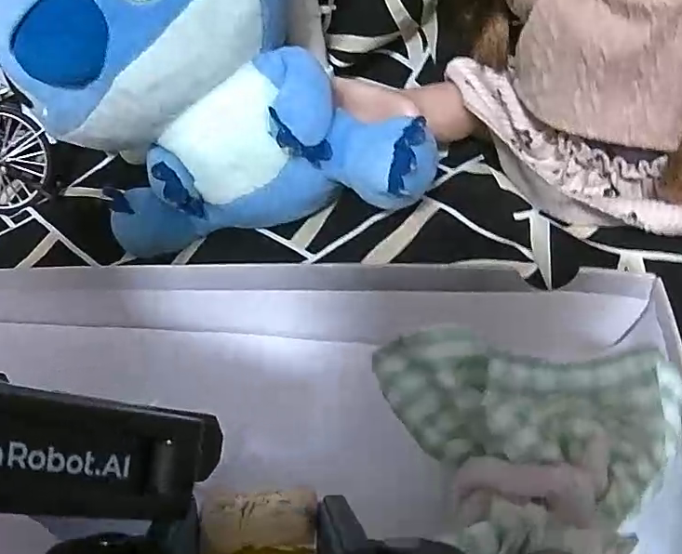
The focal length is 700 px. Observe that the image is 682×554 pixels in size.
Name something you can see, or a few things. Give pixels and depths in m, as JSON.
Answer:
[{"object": "green checked cloth", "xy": [534, 401], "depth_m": 0.149}, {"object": "small tan pack", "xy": [260, 512], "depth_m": 0.158}]

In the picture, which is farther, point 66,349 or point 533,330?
point 66,349

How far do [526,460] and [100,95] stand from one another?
21.6 centimetres

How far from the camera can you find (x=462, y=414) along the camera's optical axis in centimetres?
15.4

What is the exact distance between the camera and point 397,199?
0.277 meters

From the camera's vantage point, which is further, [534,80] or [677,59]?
[534,80]

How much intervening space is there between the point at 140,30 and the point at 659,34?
203mm

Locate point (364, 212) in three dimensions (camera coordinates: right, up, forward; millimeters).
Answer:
(11, 30, 322)

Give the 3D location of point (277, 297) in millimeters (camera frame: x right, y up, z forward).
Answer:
(-22, -7, 241)

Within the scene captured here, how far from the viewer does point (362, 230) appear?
1.023ft

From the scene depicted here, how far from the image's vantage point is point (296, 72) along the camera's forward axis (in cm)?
28.3

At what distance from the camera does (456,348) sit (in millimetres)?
158

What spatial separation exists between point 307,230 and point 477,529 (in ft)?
0.657

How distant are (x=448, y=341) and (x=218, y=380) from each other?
0.106 m

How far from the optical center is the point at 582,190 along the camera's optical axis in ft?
0.936

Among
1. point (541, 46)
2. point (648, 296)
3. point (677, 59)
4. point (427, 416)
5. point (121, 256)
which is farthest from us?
point (121, 256)

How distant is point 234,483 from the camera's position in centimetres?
20.4

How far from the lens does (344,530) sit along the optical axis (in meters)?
0.118
